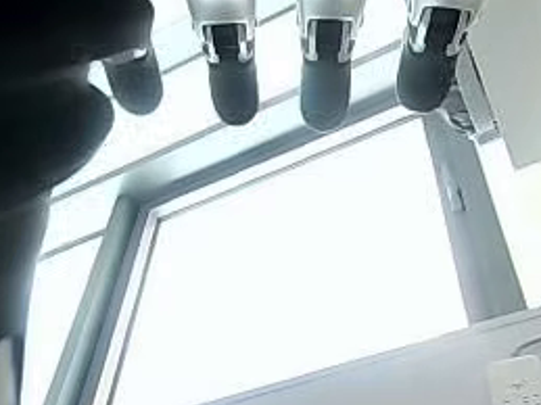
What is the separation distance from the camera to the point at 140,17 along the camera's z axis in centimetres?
7.2

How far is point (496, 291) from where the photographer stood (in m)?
1.272

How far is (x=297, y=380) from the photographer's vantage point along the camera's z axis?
104.5 cm

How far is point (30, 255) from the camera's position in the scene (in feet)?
0.227

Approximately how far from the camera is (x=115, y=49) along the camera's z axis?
0.227 feet

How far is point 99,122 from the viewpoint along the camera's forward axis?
0.228 feet

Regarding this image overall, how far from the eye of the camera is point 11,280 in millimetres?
65

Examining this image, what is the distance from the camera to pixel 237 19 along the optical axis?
156mm

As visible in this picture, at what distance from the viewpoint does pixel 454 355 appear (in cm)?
93.8
